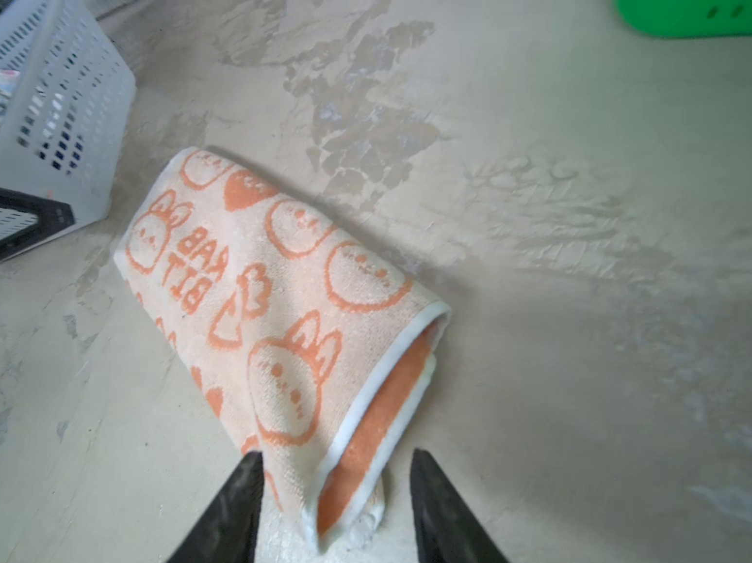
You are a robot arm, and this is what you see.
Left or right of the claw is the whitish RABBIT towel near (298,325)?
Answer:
Easy: left.
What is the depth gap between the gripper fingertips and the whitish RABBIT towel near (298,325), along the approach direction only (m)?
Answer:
0.088 m more.
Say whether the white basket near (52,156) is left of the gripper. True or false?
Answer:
true
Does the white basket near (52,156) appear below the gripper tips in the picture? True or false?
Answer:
False.
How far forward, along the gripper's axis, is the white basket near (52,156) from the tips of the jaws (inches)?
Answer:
The white basket near (52,156): 10.0 in.
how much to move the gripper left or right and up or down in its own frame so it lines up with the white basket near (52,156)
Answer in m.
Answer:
Shift 0.252 m to the left and 0.053 m up.
